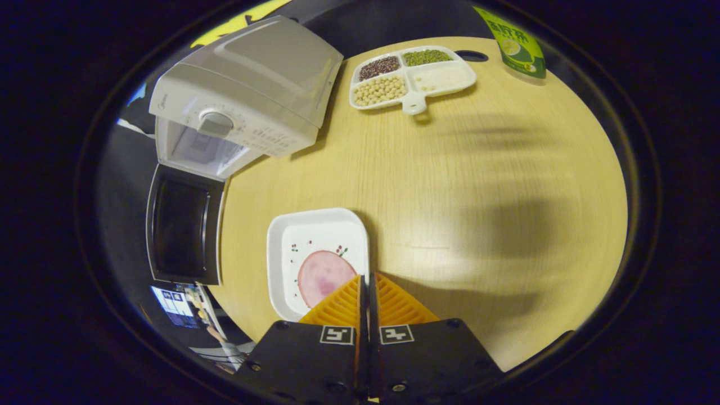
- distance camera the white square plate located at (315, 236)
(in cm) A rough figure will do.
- Close to 19 centimeters.
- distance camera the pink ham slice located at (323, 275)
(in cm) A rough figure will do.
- Close to 17 centimeters.
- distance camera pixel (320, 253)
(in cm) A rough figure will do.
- Close to 18 centimeters.
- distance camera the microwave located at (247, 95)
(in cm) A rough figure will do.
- Close to 11 centimeters.
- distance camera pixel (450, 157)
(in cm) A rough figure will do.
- Close to 14 centimeters.
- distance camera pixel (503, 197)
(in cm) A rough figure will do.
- Close to 11 centimeters.
